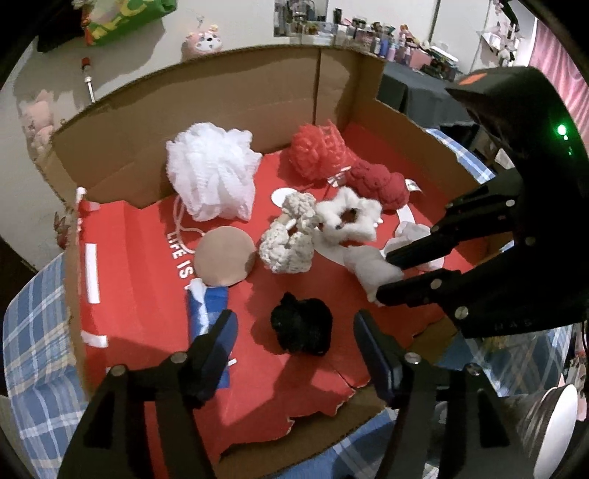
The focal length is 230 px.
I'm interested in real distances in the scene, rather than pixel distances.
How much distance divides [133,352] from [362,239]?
204 millimetres

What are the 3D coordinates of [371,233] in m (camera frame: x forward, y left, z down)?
(0.187, -0.066, -0.019)

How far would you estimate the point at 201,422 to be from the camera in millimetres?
116

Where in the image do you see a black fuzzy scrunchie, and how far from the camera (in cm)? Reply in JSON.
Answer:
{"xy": [302, 327], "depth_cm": 13.0}

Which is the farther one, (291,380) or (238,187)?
(238,187)

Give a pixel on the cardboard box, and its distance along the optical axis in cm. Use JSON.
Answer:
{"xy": [235, 107], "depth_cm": 18.5}

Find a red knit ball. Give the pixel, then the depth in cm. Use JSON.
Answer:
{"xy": [317, 150], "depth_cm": 20.0}

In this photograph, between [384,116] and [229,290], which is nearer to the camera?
[229,290]

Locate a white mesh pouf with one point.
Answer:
(213,177)

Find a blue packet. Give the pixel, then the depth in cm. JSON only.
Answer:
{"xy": [206, 305], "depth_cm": 14.7}

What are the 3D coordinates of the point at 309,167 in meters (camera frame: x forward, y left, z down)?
(0.218, -0.015, -0.090)

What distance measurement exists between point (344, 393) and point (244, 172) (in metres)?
0.184

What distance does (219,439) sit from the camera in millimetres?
110

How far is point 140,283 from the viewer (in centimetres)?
15.5

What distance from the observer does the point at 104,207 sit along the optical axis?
16.6 centimetres

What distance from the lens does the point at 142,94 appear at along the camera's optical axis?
120 mm

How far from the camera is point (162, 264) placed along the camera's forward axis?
0.588 ft

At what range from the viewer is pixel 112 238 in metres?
0.157

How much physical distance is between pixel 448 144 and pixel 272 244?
17.14 inches

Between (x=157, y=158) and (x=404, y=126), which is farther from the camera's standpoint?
(x=404, y=126)

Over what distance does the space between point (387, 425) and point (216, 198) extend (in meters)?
0.220

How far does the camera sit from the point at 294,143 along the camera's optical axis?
221mm
